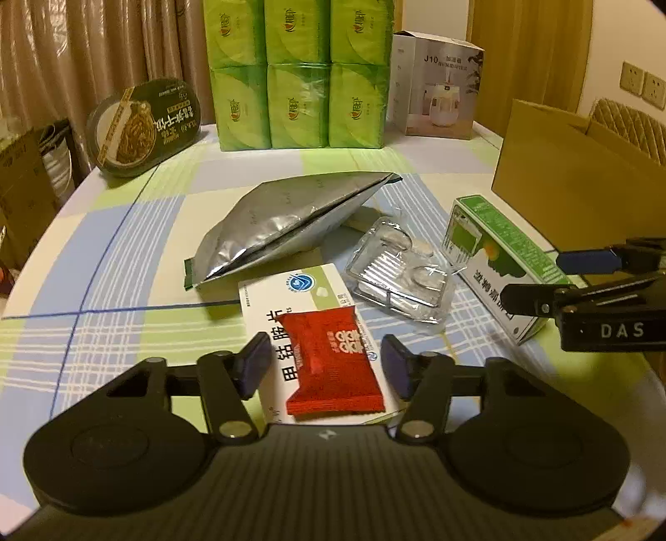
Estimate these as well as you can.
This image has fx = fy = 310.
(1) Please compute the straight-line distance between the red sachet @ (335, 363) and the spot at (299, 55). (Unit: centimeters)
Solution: Approx. 37.7 centimetres.
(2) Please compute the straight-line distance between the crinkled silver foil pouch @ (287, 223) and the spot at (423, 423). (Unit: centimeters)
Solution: Approx. 17.3 centimetres.
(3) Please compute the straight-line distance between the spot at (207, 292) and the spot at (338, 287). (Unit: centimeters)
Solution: Approx. 10.2 centimetres.
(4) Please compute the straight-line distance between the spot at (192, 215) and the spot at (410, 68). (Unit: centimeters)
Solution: Approx. 40.1 centimetres.
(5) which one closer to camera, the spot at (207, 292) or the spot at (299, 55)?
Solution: The spot at (207, 292).
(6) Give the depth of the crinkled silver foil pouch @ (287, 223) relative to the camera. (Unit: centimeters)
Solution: Approx. 21.4 centimetres.
